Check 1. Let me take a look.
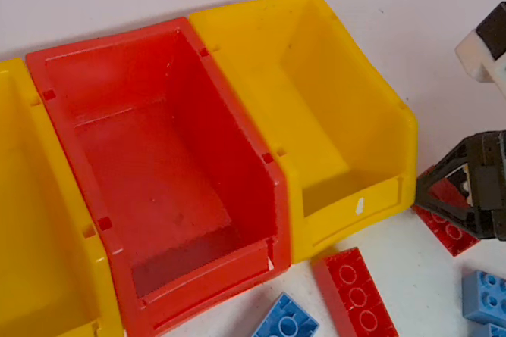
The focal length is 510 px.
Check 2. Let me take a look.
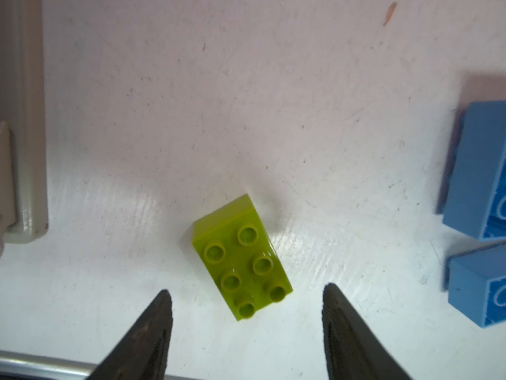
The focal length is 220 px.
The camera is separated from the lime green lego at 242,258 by 0.101 m.
